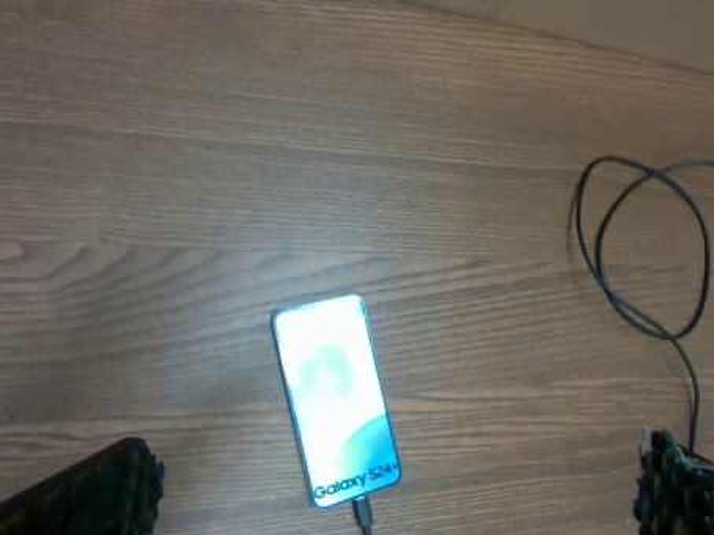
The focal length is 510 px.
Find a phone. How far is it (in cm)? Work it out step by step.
Pixel: (320, 329)
Opposite edges: (315, 302), (358, 495)
Span in pixels = sqrt((358 - 315)^2 + (495 - 302)^2) = 198 px
Physical span: about 15.8 cm
Depth = focal length * physical span / span in pixels = 510 * 15.8 / 198 = 40.7 cm
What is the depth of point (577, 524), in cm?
48.6
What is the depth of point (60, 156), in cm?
37.0
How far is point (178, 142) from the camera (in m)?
0.402
